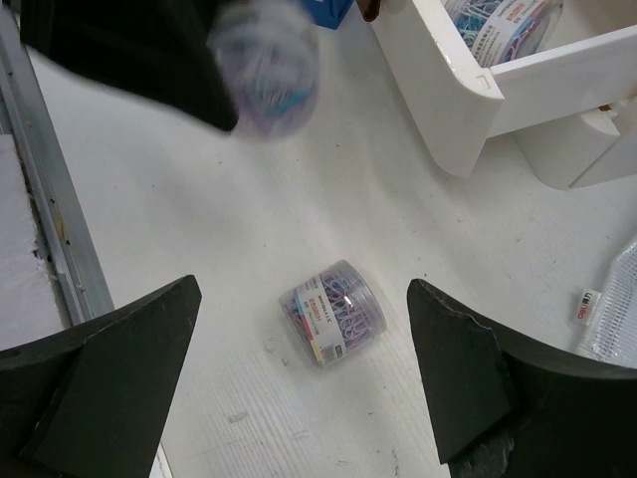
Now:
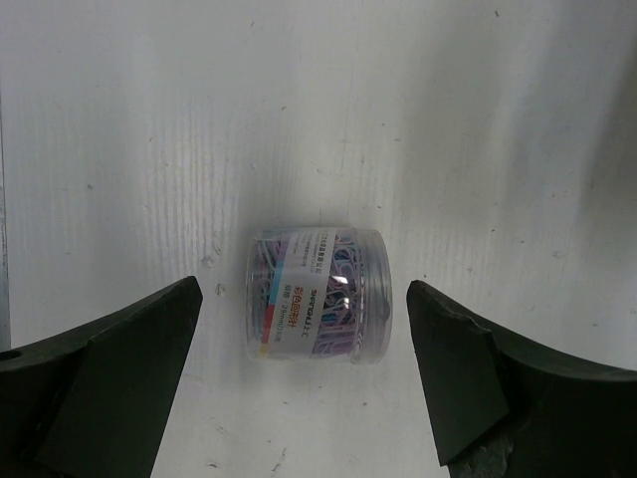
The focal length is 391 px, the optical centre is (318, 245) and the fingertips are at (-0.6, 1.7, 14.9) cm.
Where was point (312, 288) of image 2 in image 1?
[317, 295]
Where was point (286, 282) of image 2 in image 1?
[303, 300]
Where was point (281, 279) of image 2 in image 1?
[299, 300]
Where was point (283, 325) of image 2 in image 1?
[314, 322]
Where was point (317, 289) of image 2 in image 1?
[320, 294]
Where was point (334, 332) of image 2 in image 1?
[349, 318]
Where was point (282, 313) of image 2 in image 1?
[310, 316]
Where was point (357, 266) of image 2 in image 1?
[338, 278]
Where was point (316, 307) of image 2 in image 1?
[325, 304]
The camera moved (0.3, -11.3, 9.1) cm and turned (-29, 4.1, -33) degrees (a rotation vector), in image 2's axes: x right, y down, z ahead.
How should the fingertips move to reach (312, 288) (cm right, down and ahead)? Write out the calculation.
Match in image 1: (317, 295)
Lens distortion: small
Without the rotation = (317, 295) rotated by (29, -4.1, 33) degrees = (319, 83)
Parallax in y = 83 - 288 = -205 px
Pixels from centre = 83 - 245 = -162 px
Depth = (focal length * move down - pixels from centre * move ahead) / parallax = (391 * (-11.3) - (-162) * 9.1) / (-205) = (-4418.3 - (-1474.2)) / (-205) = -2944.1 / (-205) = 14.4 cm
Right of the camera = (x - centre x) * depth / focal length = (312 - 318) * 14.4 / 391 = -0.2 cm
Down from the camera = (y - centre y) * depth / focal length = (288 - 245) * 14.4 / 391 = 1.6 cm
Offset = (right, down, depth) - fingertips = (-0.2, 1.6, 14.4) - (-0.6, 1.7, 14.9) = (0.4, -0.1, -0.5) cm
Between the fingers? yes
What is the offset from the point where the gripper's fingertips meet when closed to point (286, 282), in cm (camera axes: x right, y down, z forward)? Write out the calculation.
Match in image 1: (303, 300)
Lens distortion: small
Without the rotation = (303, 300) rotated by (29, -4.1, 33) degrees = (304, 79)
Parallax in y = 79 - 282 = -203 px
Pixels from centre = 79 - 245 = -166 px
Depth = (focal length * move down - pixels from centre * move ahead) / parallax = (391 * (-11.3) - (-166) * 9.1) / (-203) = (-4418.3 - (-1510.6)) / (-203) = -2907.7 / (-203) = 14.3 cm
Right of the camera = (x - centre x) * depth / focal length = (286 - 318) * 14.3 / 391 = -1.2 cm
Down from the camera = (y - centre y) * depth / focal length = (282 - 245) * 14.3 / 391 = 1.4 cm
Offset = (right, down, depth) - fingertips = (-1.2, 1.4, 14.3) - (-0.6, 1.7, 14.9) = (-0.6, -0.3, -0.6) cm
Between the fingers? yes
